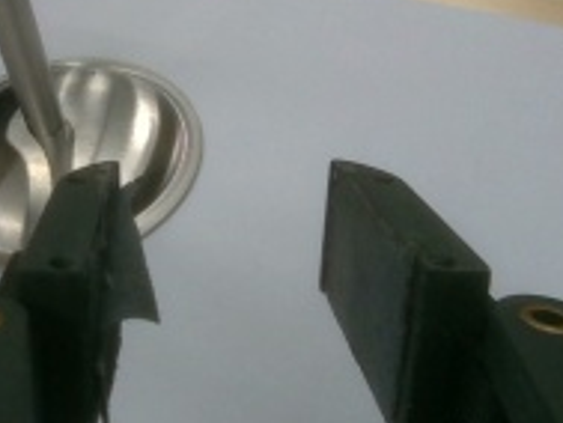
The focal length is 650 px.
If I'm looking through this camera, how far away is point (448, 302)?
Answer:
7.7 centimetres
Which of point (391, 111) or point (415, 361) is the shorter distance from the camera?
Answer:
point (415, 361)
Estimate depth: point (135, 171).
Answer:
30.1 centimetres
